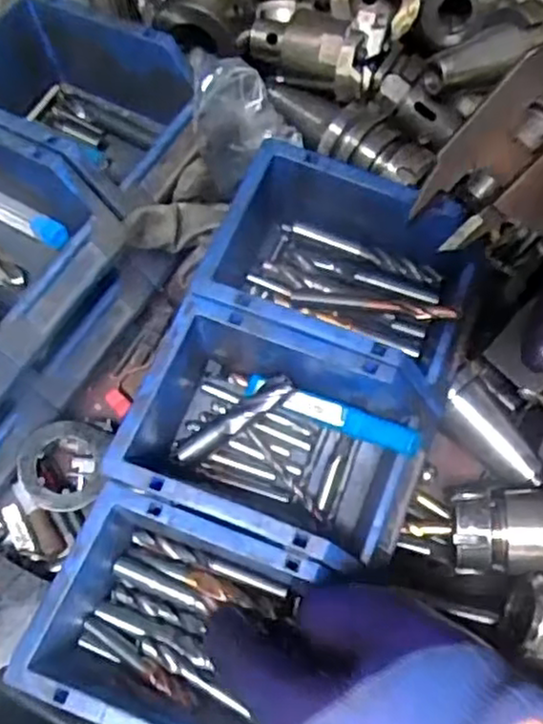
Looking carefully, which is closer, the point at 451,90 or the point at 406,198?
the point at 406,198

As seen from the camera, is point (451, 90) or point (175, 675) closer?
point (175, 675)

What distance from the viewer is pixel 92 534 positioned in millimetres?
355

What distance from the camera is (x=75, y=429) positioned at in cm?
44.4

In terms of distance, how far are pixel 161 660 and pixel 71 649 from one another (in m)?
0.048

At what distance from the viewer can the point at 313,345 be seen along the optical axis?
0.367m

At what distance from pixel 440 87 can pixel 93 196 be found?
0.812ft

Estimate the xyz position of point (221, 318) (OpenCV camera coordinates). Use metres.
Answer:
(-0.026, -0.023, 0.375)

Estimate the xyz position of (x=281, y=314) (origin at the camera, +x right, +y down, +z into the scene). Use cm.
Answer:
(0.5, -2.5, 37.3)

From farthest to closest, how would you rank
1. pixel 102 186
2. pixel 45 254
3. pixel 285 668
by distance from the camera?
pixel 45 254 > pixel 102 186 > pixel 285 668

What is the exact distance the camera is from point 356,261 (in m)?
0.435

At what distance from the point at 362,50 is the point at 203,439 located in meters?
0.273

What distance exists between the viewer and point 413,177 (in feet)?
1.481

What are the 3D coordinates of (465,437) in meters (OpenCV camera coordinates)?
(0.121, 0.048, 0.436)

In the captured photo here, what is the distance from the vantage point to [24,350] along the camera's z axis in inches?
15.63

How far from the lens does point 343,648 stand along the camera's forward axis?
0.917ft

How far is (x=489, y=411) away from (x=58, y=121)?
0.353 m

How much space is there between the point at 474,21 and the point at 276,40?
148 millimetres

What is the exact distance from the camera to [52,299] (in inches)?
15.99

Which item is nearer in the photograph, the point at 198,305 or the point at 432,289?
the point at 198,305

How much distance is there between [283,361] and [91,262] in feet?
0.432

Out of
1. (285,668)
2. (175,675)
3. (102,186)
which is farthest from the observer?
(102,186)

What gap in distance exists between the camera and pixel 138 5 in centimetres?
50.0
